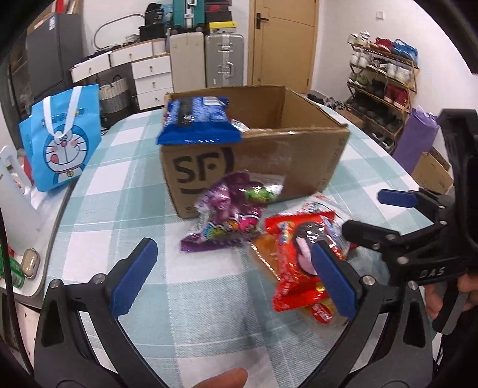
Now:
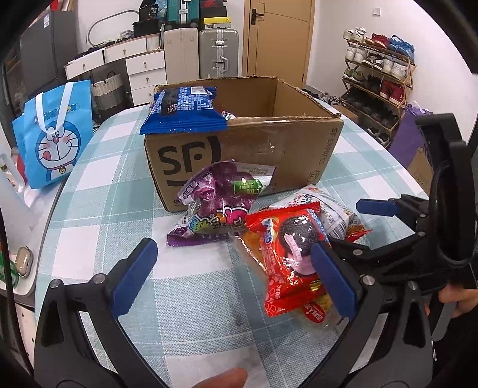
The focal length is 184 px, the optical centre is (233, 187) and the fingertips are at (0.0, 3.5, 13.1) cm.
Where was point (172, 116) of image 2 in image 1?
[188, 127]
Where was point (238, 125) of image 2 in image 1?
[252, 137]
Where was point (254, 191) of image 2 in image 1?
[266, 199]
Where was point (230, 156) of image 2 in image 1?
[243, 166]
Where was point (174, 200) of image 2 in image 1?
[187, 207]
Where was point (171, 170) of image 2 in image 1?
[186, 179]
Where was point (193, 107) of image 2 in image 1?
[208, 119]
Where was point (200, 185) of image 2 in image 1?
[215, 194]
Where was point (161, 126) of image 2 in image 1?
[177, 137]
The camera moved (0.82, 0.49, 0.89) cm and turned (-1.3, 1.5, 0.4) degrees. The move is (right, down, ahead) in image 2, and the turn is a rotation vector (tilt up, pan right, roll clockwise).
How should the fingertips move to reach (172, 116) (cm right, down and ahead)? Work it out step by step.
In image 1: (188, 127)
Lens distortion: too large to triangulate
Depth ≈ 15.2 cm
Right of the camera ≈ -5.5 cm
Down from the camera ≈ -6.4 cm
Offset = (right, down, depth) - fingertips = (-5.5, -6.4, 15.2) - (0.0, 3.5, 13.1) = (-5.5, -9.9, 2.1) cm
Would closing now pinch that exact spot? no
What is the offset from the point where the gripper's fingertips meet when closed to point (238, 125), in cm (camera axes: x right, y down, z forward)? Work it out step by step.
In image 1: (252, 137)
Lens distortion: small
With the camera's turn undone = (252, 137) rotated by (1.3, -1.5, -0.4) degrees = (247, 132)
Shift in x = 247 - 238 = 9 px, too small to triangulate
Depth ≈ 16.9 cm
Right of the camera ≈ 0.5 cm
Down from the camera ≈ -5.9 cm
Offset = (right, down, depth) - fingertips = (0.5, -5.9, 16.9) - (0.0, 3.5, 13.1) = (0.5, -9.4, 3.8) cm
Would closing now pinch that exact spot? no
